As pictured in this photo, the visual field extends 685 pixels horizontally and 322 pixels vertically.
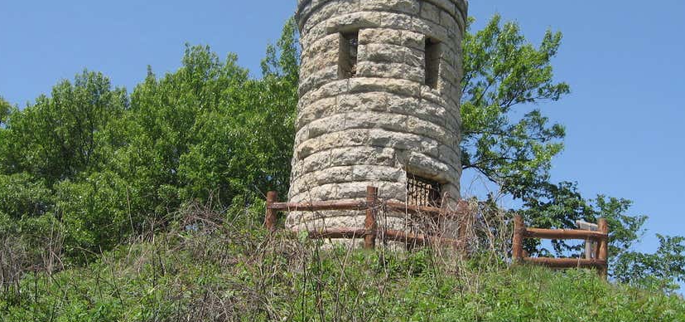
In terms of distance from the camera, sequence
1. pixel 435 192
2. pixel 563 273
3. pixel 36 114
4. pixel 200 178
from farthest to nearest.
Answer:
pixel 36 114
pixel 200 178
pixel 435 192
pixel 563 273

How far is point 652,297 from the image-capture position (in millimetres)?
9601

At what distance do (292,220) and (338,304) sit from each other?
5.80 m

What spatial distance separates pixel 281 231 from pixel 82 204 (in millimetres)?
12158

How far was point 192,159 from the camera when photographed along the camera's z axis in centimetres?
1959

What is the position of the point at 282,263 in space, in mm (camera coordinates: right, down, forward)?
(-593, 1018, 8652)

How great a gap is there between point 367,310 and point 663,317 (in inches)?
124

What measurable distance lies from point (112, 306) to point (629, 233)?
1278cm

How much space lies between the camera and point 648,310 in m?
8.89

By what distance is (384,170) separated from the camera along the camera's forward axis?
12.4 meters

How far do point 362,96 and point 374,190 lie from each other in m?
1.92

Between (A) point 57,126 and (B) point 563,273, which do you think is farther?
(A) point 57,126

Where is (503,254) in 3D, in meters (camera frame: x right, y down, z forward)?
(1.91, 1.10, 10.28)

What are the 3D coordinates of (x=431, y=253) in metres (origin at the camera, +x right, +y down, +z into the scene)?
(1.00, 1.05, 9.83)

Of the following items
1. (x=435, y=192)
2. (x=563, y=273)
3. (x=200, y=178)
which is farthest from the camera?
(x=200, y=178)

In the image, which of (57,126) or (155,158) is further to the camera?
(57,126)

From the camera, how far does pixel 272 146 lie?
783 inches

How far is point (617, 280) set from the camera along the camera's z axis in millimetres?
11950

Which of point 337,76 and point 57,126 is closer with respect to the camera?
point 337,76

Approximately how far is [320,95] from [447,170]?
87.4 inches

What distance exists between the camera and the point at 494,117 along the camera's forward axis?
68.7ft

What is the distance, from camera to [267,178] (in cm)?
1988

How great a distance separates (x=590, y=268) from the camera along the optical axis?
1141 centimetres
